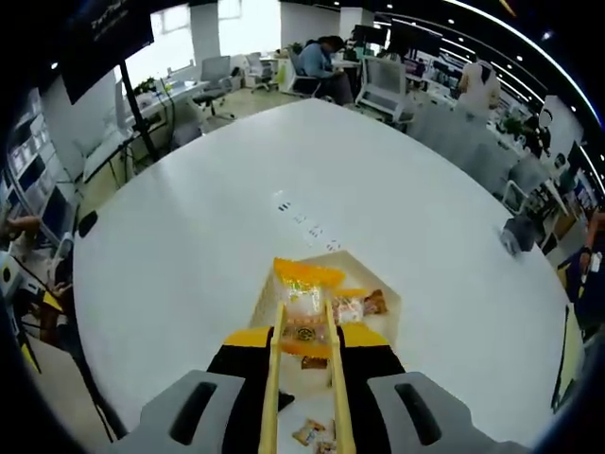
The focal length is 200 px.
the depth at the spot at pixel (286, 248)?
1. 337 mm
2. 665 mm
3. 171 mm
1. 337 mm
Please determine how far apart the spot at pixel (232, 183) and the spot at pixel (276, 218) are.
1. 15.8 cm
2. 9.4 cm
1. 15.8 cm
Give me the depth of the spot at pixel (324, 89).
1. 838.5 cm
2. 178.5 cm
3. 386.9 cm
2. 178.5 cm
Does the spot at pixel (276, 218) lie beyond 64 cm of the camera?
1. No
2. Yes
1. No
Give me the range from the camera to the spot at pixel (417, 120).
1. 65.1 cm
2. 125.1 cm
1. 65.1 cm
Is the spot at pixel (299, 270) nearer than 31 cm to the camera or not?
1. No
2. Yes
2. Yes
